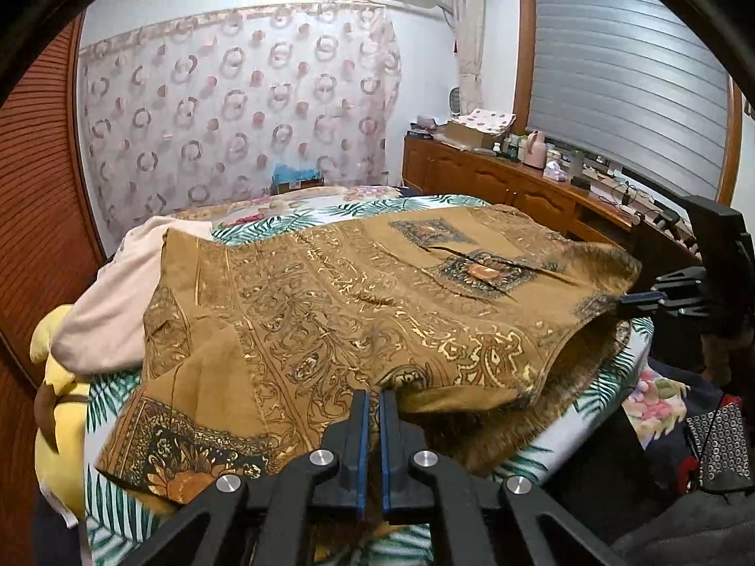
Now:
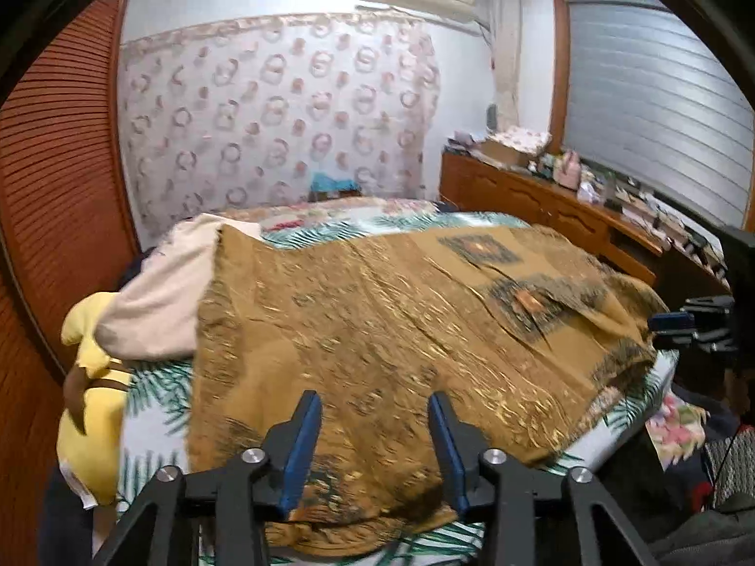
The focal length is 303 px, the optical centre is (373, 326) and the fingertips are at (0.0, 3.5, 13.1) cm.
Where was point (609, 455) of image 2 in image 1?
[581, 443]
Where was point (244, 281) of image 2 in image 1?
[189, 283]
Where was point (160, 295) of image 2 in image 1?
[111, 305]
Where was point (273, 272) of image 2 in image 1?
[221, 270]
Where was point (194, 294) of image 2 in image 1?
[143, 301]
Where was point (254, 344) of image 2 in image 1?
[200, 340]
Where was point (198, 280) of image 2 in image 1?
[147, 286]
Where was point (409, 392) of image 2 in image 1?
[349, 354]
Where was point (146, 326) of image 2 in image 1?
[99, 339]
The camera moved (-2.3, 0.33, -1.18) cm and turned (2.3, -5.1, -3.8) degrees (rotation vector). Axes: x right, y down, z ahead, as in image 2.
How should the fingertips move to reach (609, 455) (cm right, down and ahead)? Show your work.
Match in image 1: (581, 443)
Lens distortion: too large to triangulate
Depth by eye ~ 17.7 cm
Right of the camera ~ 19.7 cm
Down from the camera ~ 10.8 cm
From the fingertips = (right, down, depth) - fingertips = (19.7, 10.8, 17.7) - (0.0, 3.5, 13.1) = (19.7, 7.3, 4.6) cm
Between the fingers? no
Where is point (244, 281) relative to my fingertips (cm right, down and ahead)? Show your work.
Match in image 1: (189, 283)
Lens distortion: too large to triangulate
Depth by eye ~ 28.0 cm
Right of the camera ~ -12.9 cm
Down from the camera ~ -4.5 cm
From the fingertips = (right, down, depth) - fingertips = (-12.9, -4.5, 28.0) - (0.0, 3.5, 13.1) = (-12.9, -8.0, 14.9) cm
Between the fingers? no
